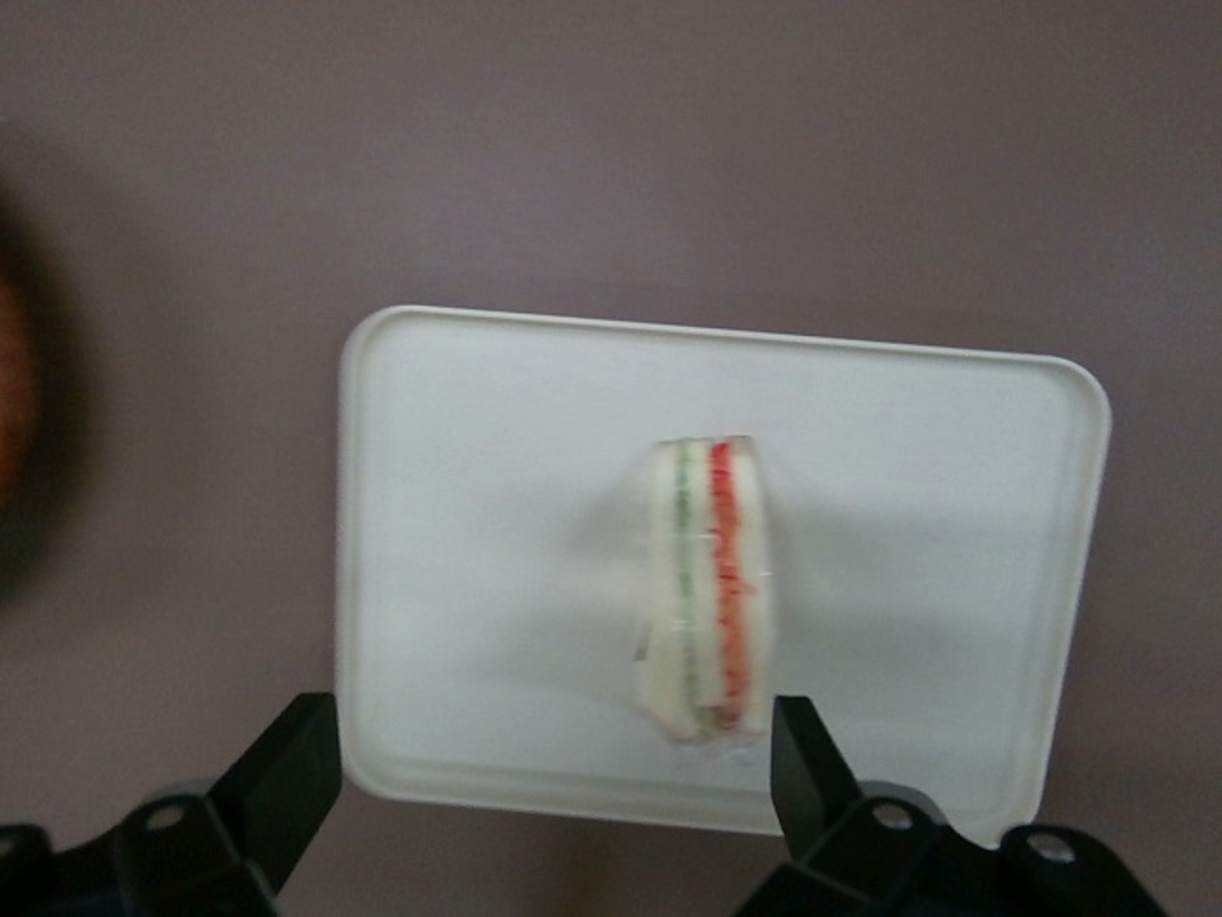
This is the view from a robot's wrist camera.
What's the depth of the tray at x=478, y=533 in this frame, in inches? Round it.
about 15 inches
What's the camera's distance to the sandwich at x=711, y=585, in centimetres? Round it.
about 32 centimetres
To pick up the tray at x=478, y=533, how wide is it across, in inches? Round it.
about 11 inches
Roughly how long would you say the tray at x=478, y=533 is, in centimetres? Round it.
about 39 centimetres
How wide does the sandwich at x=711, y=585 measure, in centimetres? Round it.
about 6 centimetres
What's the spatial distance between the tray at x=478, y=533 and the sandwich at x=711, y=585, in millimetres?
about 133 millimetres
